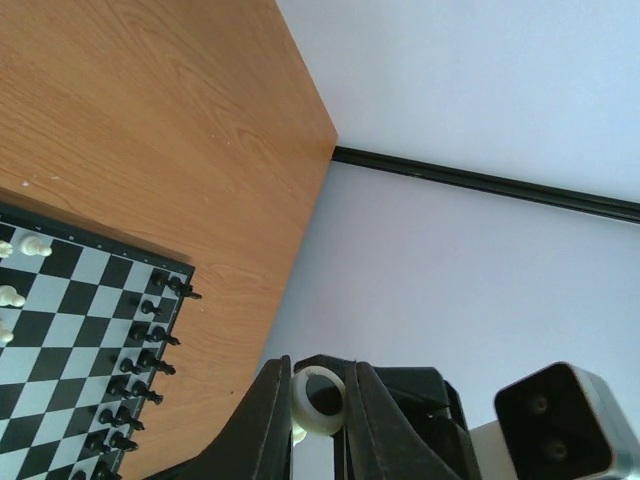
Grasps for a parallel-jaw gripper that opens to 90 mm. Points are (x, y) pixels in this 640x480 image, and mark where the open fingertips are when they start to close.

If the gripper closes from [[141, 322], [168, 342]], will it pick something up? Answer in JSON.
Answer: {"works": true}

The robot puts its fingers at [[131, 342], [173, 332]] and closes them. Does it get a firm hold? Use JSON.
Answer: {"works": true}

